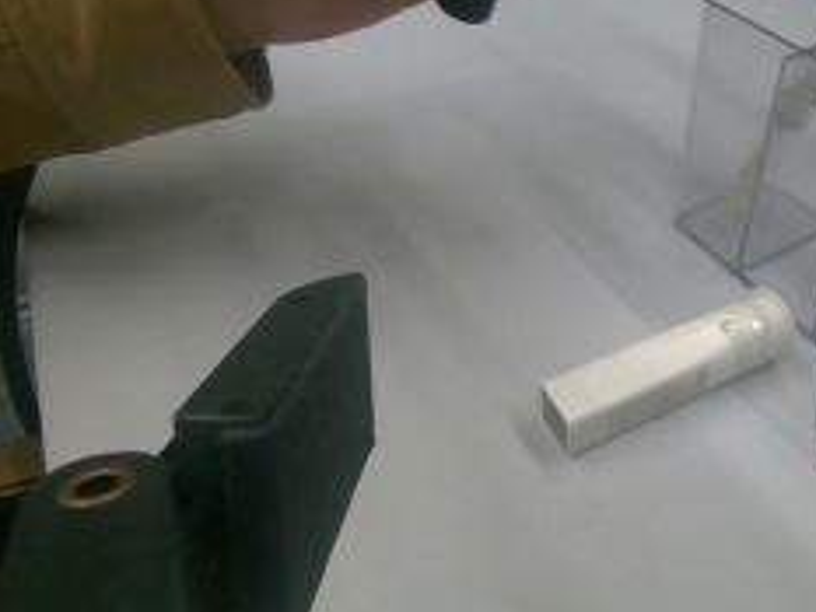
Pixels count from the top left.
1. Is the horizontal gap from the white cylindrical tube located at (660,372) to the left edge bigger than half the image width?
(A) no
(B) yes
B
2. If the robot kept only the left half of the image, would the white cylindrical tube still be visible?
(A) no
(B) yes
A
